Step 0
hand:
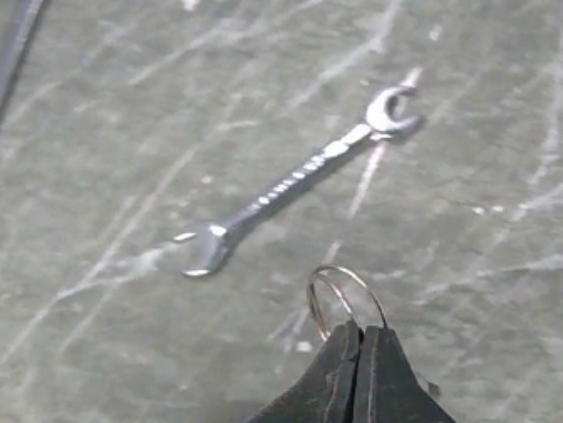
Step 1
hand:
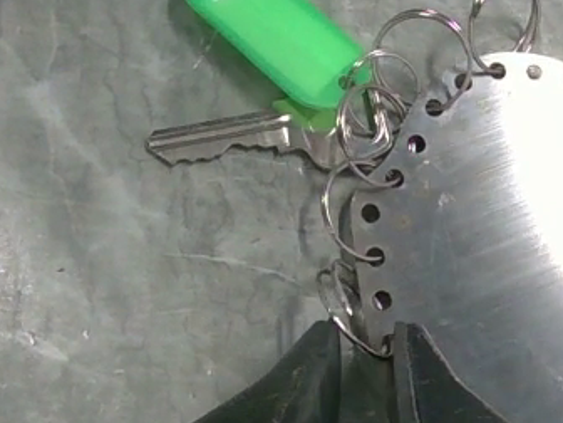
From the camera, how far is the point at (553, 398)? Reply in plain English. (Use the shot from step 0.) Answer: Seen from the camera, the point at (553, 398) lies at a depth of 337 millimetres.
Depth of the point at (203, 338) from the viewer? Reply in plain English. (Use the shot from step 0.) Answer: The z-distance from the camera to the point at (203, 338) is 431 millimetres.
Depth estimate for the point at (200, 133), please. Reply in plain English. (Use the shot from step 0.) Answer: The point at (200, 133) lies at roughly 482 millimetres from the camera.
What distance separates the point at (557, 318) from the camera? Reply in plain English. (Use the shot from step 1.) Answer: The range from the camera to the point at (557, 318) is 155 millimetres.
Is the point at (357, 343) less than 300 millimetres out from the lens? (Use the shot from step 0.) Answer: yes
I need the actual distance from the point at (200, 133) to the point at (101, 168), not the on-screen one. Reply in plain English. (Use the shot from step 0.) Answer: The distance of the point at (200, 133) from the point at (101, 168) is about 74 millimetres.
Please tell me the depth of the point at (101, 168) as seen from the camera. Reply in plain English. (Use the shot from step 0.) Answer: The depth at the point at (101, 168) is 506 millimetres.
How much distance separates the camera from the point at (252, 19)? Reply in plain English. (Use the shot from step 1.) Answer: The range from the camera to the point at (252, 19) is 164 millimetres.
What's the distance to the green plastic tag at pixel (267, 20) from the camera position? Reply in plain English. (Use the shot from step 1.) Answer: The depth of the green plastic tag at pixel (267, 20) is 164 millimetres.
